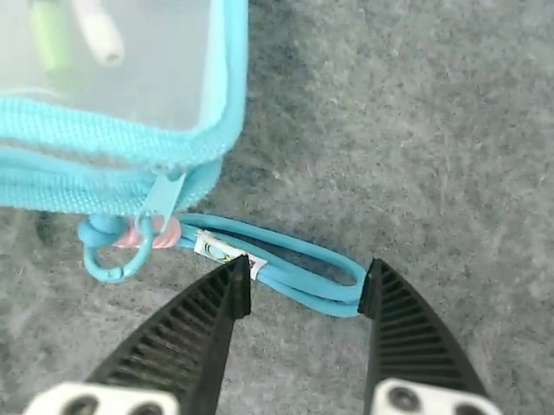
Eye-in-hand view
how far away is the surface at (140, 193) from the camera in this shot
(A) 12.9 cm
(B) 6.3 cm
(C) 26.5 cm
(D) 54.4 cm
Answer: (A) 12.9 cm
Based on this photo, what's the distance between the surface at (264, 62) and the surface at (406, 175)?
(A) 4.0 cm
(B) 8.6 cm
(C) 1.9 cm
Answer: (B) 8.6 cm
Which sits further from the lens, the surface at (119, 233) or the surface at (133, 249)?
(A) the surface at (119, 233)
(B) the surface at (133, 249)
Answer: (B) the surface at (133, 249)
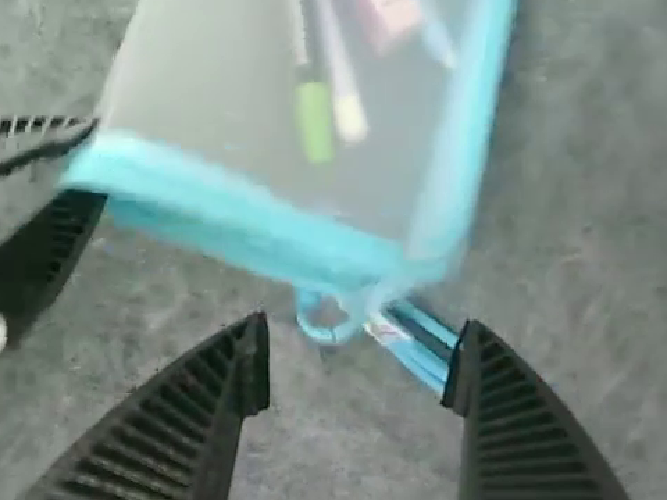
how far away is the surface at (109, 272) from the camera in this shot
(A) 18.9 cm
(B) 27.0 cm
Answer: (B) 27.0 cm
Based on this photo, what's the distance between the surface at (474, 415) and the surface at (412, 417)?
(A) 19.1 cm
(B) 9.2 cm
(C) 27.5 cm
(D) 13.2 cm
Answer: (A) 19.1 cm
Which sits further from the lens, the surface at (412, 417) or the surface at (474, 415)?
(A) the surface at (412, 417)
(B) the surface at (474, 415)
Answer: (A) the surface at (412, 417)
